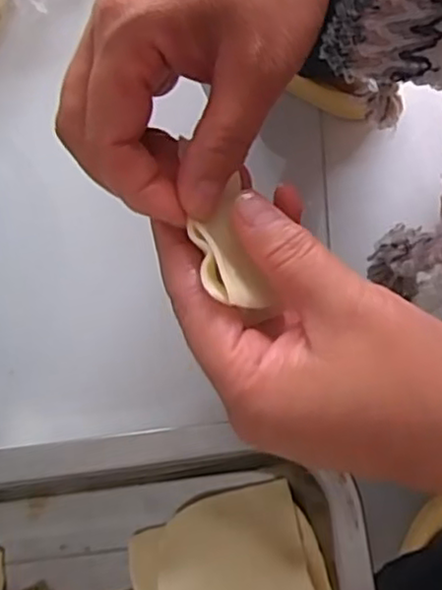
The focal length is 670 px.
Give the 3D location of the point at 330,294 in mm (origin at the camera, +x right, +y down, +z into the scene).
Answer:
(33, -1, 201)

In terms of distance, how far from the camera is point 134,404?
1.001 feet

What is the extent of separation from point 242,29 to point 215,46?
0.42 inches

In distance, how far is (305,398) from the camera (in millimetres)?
199

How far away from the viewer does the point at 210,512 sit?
0.296m

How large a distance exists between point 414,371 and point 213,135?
0.303ft

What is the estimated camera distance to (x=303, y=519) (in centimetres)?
28.5

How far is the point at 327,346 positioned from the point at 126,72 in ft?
0.331

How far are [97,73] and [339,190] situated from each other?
0.540 meters

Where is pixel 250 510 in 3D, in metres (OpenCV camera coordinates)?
(0.013, 0.086, 0.292)

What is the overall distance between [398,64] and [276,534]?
12.18 inches

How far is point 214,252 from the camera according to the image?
0.217 m

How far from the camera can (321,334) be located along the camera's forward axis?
20.1 centimetres

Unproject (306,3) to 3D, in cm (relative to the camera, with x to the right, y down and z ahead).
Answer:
(2.7, -9.2, 19.8)

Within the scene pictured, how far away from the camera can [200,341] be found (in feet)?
0.698

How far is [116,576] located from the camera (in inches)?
12.13

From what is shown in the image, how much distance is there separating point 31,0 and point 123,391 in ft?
0.620

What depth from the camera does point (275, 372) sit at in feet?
0.669
